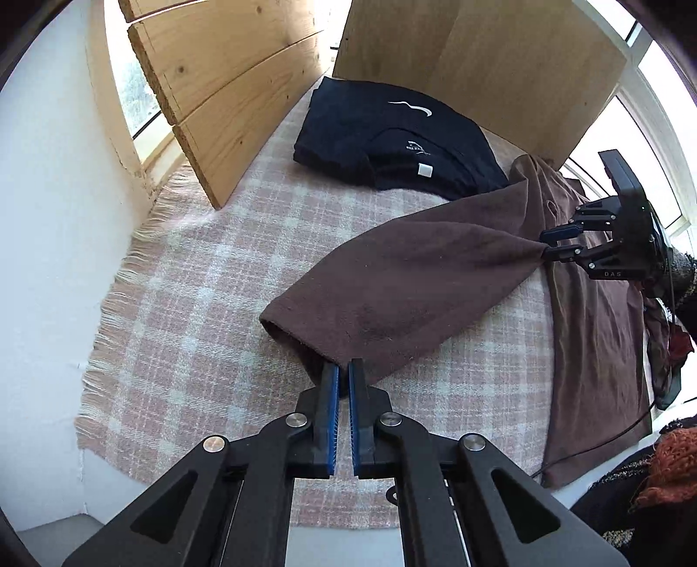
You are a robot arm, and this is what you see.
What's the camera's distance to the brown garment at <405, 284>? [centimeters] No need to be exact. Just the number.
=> 19
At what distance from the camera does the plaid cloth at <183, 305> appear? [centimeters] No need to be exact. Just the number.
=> 19
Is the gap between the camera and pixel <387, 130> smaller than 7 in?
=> no
